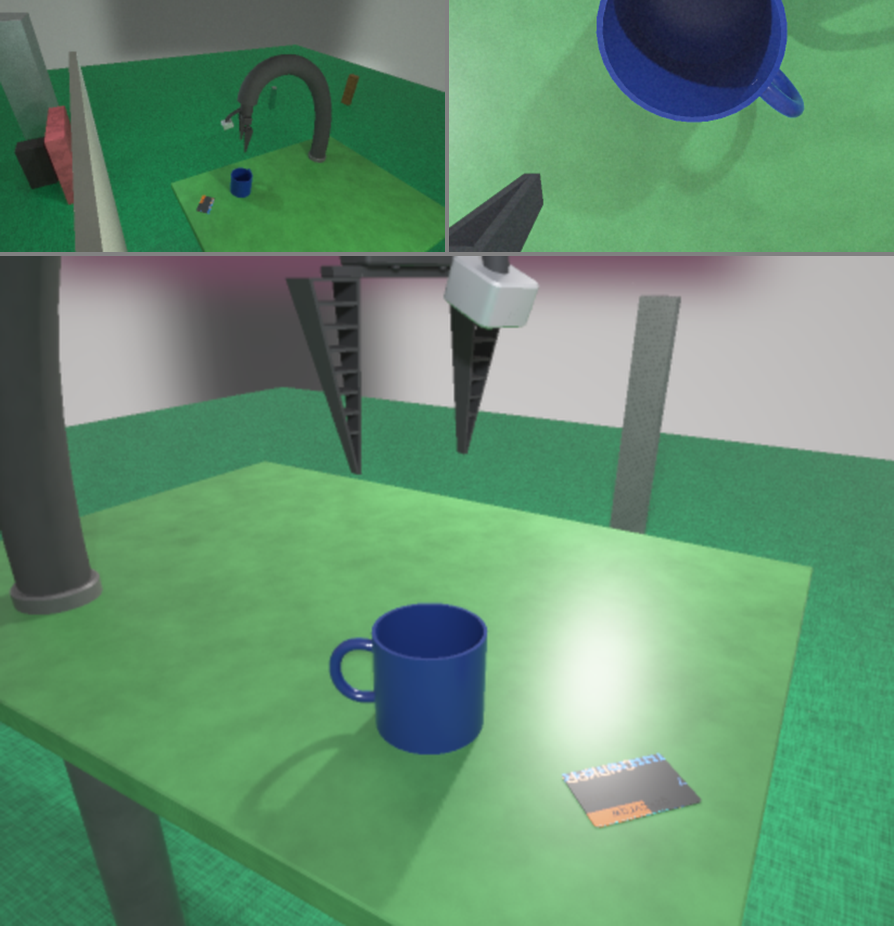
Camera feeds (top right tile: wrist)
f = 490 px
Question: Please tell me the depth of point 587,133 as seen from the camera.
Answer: 36.1 centimeters

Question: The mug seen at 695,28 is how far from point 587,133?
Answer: 11.0 centimeters

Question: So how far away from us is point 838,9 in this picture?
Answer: 30.5 centimeters

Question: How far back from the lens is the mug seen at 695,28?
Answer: 31.6 centimeters

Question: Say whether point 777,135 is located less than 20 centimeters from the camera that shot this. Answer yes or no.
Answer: no

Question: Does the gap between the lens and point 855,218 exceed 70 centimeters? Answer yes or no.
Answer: no

